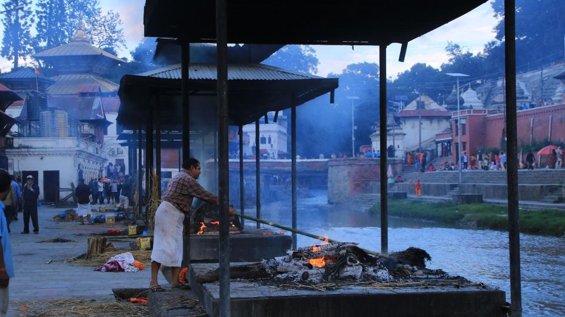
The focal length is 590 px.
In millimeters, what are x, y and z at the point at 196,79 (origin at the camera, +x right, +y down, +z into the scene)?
(-1653, -1512, 11398)

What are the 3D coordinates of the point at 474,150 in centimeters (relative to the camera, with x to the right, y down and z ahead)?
(1707, -68, 5297)

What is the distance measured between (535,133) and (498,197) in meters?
13.0

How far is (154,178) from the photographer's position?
1313 centimetres

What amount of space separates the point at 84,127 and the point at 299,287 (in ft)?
175

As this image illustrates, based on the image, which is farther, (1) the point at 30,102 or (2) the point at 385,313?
(1) the point at 30,102

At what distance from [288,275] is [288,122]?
73794mm

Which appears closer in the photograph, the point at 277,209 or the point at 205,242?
the point at 205,242

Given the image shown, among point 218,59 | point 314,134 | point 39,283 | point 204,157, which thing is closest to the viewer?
point 218,59

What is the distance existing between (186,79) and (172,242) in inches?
82.7

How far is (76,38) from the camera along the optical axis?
183 feet

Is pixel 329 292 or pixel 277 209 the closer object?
pixel 329 292

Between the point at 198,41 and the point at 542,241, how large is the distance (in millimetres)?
16916

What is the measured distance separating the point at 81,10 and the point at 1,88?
1164 inches

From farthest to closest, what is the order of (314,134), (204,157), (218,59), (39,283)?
(314,134)
(204,157)
(39,283)
(218,59)

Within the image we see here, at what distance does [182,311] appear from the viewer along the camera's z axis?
5.98 metres

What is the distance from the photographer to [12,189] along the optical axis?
632 inches

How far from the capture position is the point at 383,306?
5.48 meters

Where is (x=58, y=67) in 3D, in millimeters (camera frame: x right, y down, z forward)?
(-21942, -8881, 58250)

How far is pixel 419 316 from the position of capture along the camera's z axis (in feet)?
18.2

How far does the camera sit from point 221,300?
193 inches

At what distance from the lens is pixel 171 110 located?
17.0 m

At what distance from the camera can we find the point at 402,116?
70500mm
